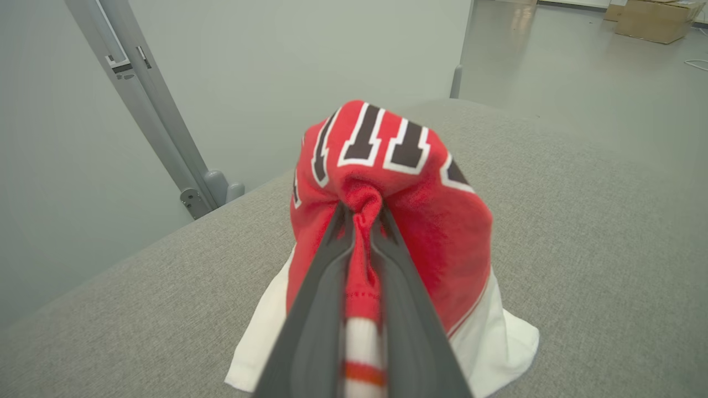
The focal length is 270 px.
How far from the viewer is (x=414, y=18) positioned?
0.785m

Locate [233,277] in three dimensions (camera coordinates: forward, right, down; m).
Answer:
(0.251, -0.113, 0.081)

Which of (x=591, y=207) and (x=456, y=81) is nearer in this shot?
(x=591, y=207)

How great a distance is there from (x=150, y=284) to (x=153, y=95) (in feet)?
1.205

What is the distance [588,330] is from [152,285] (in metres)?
0.383

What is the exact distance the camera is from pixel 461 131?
44.4cm

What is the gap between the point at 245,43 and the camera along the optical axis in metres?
0.526

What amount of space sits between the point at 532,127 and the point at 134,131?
2.260ft

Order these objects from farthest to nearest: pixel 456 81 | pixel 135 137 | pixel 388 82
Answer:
1. pixel 456 81
2. pixel 388 82
3. pixel 135 137

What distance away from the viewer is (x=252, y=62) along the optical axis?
0.551 meters

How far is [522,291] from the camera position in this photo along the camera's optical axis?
0.756 feet

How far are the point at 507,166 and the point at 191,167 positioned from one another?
0.588 metres

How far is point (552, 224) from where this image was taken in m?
0.286

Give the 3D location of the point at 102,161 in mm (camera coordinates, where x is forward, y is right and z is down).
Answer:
(451, -435, -52)

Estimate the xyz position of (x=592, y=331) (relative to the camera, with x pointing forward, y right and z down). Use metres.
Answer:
(0.206, 0.190, 0.112)

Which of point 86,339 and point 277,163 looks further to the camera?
point 277,163

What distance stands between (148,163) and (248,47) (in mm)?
295

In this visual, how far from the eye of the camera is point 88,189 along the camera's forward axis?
0.455 meters

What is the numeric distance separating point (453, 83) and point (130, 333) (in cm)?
119.3

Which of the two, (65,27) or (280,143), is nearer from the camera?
(65,27)

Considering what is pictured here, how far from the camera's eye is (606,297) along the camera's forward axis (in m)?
0.227

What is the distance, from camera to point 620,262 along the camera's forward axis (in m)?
0.253

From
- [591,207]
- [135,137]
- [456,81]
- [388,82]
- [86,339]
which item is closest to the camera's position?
[86,339]
